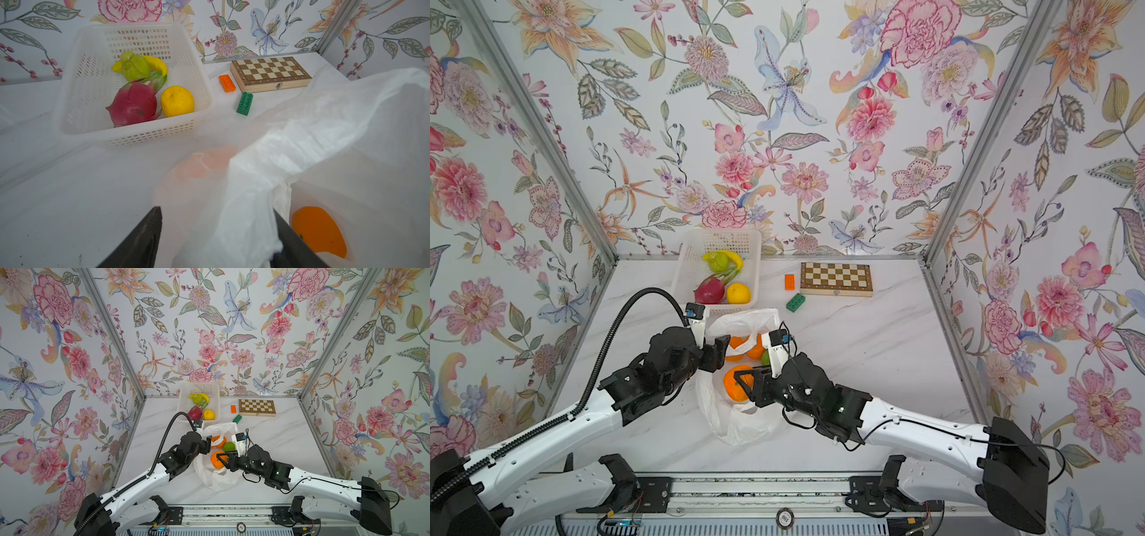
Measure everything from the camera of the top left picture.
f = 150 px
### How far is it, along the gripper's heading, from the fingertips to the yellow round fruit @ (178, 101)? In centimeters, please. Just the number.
24.7

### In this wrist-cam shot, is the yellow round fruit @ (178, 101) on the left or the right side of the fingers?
left

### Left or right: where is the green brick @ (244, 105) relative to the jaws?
right

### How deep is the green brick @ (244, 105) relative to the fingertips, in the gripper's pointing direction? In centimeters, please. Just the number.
33.3

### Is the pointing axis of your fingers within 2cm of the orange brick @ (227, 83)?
No

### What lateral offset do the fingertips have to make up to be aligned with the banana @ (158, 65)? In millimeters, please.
154 left

